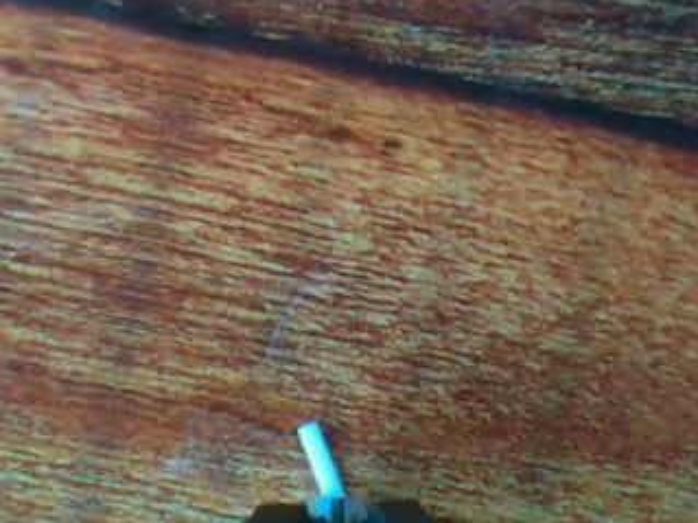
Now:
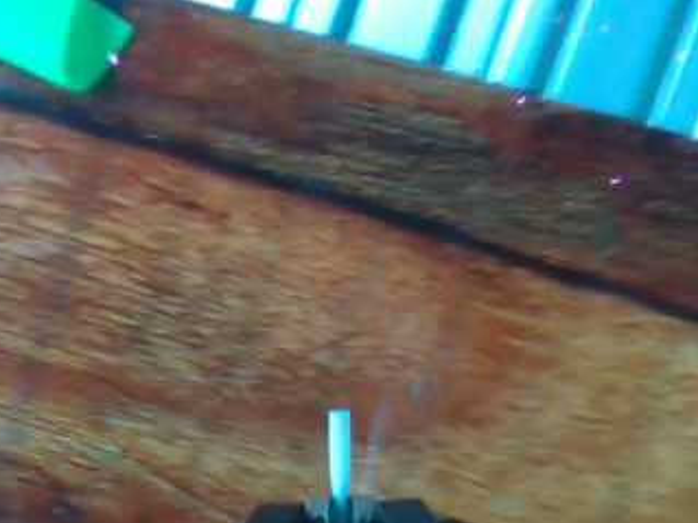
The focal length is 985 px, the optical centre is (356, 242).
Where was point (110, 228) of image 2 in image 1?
[218, 178]
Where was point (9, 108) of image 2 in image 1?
[45, 7]
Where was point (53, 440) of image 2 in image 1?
[152, 511]
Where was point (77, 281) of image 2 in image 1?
[172, 261]
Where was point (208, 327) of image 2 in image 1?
[381, 312]
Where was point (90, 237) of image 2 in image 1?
[189, 194]
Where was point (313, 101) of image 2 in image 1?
out of view
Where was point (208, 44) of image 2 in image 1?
out of view
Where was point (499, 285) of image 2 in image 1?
out of view
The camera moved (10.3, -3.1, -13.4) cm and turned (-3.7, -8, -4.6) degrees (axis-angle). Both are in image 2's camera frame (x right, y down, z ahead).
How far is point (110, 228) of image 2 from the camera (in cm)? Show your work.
Match in image 1: (218, 178)
Lens distortion: small
Corrected for the turn = (218, 178) rotated by (3.7, 8, 4.6) degrees = (364, 109)
Disparity in x = 364 - 110 = 254 px
Pixels from centre = 364 - 356 = 8 px
Depth = (focal length * move right - pixels from centre * move ahead) / disparity = (985 * 10.3 - 8 * (-13.4)) / 254 = (10145.5 - (-107.2)) / 254 = 10252.7 / 254 = 40.4 cm
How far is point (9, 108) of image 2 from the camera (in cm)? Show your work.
Match in image 1: (45, 7)
Lens distortion: small
Corrected for the turn = (45, 7) rotated by (3.7, 8, 4.6) degrees = (208, -71)
Disparity in x = 208 - 9 = 199 px
Pixels from centre = 208 - 356 = -148 px
Depth = (focal length * move right - pixels from centre * move ahead) / disparity = (985 * 10.3 - (-148) * (-13.4)) / 199 = (10145.5 - 1983.2) / 199 = 8162.3 / 199 = 41.0 cm
